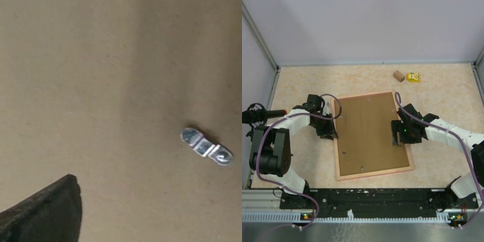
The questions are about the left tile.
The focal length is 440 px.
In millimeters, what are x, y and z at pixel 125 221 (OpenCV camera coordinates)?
(3, 49, 219)

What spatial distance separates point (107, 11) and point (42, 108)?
56 mm

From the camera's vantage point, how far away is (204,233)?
8.14 inches

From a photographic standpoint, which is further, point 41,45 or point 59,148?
point 59,148

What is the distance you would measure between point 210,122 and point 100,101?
0.048m

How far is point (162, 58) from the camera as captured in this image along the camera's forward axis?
173 mm

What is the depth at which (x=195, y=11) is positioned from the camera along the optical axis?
0.159 metres

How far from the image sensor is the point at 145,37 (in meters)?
0.171

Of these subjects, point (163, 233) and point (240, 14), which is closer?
point (240, 14)

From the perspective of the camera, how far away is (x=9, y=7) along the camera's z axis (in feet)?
0.609

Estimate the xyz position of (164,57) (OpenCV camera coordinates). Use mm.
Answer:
(18, -25, 172)

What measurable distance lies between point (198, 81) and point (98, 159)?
0.207 ft

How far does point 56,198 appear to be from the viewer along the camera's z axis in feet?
0.408

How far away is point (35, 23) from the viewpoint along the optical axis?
0.185 m

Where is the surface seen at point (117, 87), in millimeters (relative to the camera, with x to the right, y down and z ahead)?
(0, -14, 186)

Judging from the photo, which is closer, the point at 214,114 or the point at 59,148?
the point at 214,114

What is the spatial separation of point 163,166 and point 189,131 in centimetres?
2.4

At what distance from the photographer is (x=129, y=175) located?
0.674 ft

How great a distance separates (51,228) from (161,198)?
0.093m

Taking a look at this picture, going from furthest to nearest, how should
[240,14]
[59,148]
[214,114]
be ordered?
[59,148] > [214,114] > [240,14]

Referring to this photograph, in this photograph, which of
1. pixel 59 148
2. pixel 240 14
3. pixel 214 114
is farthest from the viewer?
pixel 59 148

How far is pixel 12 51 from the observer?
0.638 feet

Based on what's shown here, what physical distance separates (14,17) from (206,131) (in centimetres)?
9.0
